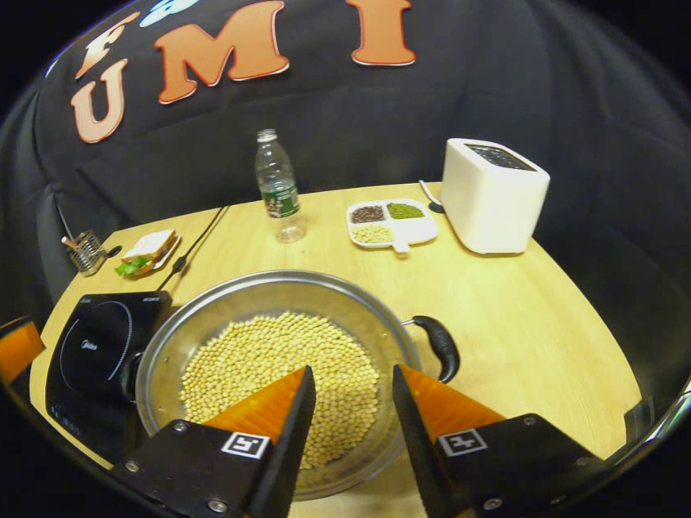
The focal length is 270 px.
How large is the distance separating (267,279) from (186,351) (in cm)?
14.2

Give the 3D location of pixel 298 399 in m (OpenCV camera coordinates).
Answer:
(-0.023, 0.076, 0.107)

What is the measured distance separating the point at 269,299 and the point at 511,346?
0.972 ft

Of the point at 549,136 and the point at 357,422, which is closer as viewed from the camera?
the point at 357,422

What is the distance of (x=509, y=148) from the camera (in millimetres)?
600

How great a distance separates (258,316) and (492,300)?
0.305 m

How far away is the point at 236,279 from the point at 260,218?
31.5 centimetres

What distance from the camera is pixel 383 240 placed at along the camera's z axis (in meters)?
0.416

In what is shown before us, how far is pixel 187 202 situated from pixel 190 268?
35.9 centimetres

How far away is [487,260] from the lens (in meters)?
0.373

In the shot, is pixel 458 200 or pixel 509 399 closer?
pixel 509 399

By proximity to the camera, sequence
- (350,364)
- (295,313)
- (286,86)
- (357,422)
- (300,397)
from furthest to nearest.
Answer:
1. (286,86)
2. (295,313)
3. (350,364)
4. (357,422)
5. (300,397)

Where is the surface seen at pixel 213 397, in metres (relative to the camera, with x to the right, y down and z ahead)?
(-0.140, 0.166, 0.215)

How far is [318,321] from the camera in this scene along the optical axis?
0.299 m

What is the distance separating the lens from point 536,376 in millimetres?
206

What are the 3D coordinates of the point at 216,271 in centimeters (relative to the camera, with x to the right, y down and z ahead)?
(-22.9, 2.6, 42.5)

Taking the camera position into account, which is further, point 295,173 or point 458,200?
point 295,173

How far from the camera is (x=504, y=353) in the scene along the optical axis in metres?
0.242

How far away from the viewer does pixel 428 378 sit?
119 mm

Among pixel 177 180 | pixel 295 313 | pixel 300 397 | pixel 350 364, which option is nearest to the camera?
pixel 300 397

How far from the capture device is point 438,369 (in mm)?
239

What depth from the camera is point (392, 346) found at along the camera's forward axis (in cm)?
21.6

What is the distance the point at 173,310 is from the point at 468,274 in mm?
452
